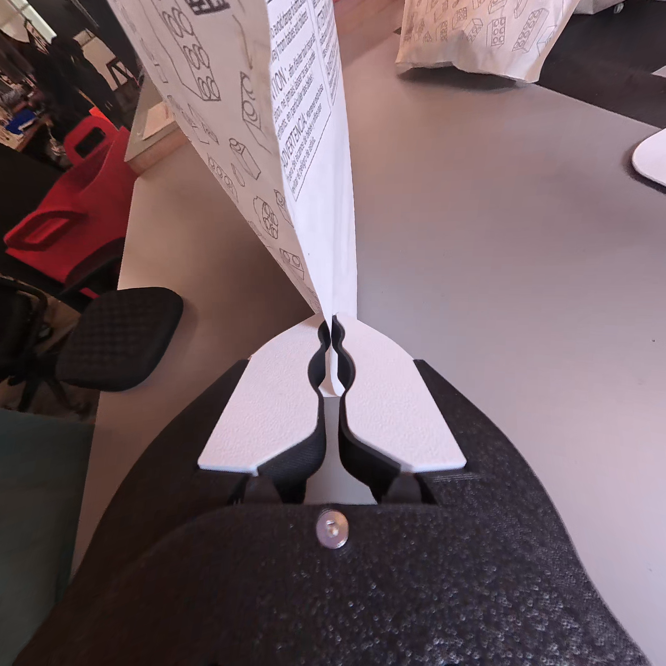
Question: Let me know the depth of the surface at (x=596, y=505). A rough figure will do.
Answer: approximately 5in

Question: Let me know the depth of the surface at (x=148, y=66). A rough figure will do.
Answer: approximately 3in

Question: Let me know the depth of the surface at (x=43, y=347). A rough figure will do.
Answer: approximately 73in

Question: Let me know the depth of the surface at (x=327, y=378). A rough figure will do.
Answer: approximately 8in

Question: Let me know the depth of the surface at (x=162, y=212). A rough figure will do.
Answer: approximately 19in

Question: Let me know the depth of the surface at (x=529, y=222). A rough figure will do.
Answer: approximately 8in

